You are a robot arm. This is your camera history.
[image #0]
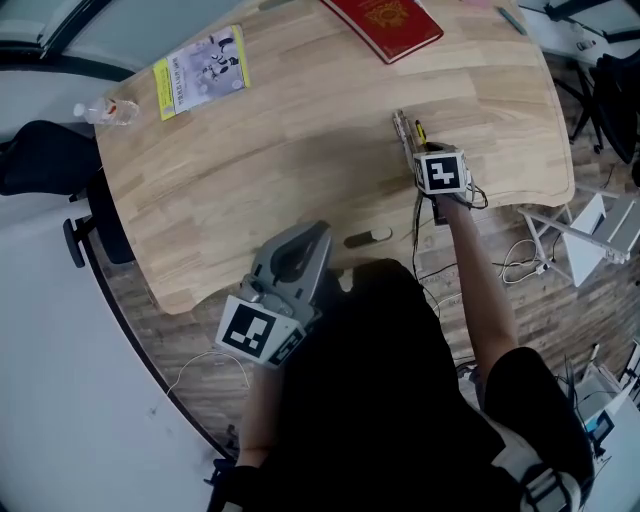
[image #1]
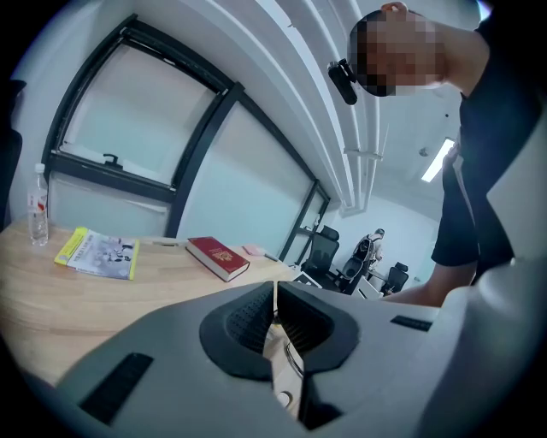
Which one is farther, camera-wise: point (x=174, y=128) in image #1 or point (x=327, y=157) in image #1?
Seen from the camera, of point (x=174, y=128) in image #1 and point (x=327, y=157) in image #1 the further one is point (x=327, y=157) in image #1.
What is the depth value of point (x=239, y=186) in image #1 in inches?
The distance between the camera and point (x=239, y=186) in image #1 comes out to 44.7in.
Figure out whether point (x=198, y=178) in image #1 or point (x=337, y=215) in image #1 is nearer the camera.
From the camera's viewpoint, the closer of point (x=337, y=215) in image #1 and point (x=198, y=178) in image #1 is point (x=198, y=178) in image #1.
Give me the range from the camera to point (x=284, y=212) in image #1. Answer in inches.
Point (x=284, y=212) in image #1 appears at a camera distance of 70.0in.
